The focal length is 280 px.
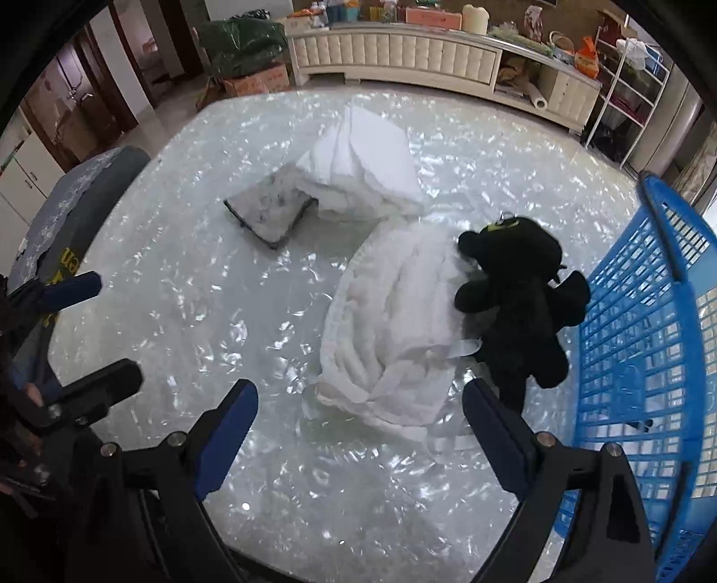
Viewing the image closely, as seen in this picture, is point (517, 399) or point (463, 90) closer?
point (517, 399)

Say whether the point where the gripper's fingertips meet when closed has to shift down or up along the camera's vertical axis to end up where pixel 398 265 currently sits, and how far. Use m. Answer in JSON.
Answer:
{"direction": "up", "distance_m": 0.063}

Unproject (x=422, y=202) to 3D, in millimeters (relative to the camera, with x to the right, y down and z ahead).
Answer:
(51, -83, 208)

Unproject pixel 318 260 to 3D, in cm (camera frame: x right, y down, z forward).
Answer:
(-3.2, -3.5, 21.1)

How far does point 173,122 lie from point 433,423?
2366mm

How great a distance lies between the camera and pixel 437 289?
171 millimetres

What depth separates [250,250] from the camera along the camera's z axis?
0.221 m

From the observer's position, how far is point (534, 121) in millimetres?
1007

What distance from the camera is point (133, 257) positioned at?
0.769 feet

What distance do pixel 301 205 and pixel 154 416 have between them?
226 millimetres

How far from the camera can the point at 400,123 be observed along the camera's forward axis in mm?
289

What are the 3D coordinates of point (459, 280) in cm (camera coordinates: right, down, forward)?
(6.7, -1.6, 17.8)

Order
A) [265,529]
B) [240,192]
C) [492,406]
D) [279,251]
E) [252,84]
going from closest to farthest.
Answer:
[492,406]
[265,529]
[279,251]
[240,192]
[252,84]

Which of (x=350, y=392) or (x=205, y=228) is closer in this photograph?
(x=350, y=392)

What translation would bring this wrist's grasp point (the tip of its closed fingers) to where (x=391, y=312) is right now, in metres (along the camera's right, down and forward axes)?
(0.018, -0.032, 0.035)

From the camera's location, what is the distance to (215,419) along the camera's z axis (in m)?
0.075

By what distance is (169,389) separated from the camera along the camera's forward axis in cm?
17.6

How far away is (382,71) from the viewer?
105.9cm

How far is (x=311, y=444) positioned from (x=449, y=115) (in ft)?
1.334

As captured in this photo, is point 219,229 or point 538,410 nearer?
point 538,410

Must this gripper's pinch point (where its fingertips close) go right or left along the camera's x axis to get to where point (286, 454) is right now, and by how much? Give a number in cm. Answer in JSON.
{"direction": "left", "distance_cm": 4.9}

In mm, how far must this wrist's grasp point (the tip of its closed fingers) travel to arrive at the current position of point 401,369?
30

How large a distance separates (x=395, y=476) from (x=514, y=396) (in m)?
0.087

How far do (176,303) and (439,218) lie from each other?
0.244m

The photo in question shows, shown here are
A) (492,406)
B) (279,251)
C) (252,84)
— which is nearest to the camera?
(492,406)

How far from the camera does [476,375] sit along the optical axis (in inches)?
6.61

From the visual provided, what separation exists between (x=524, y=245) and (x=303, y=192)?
18.8 cm
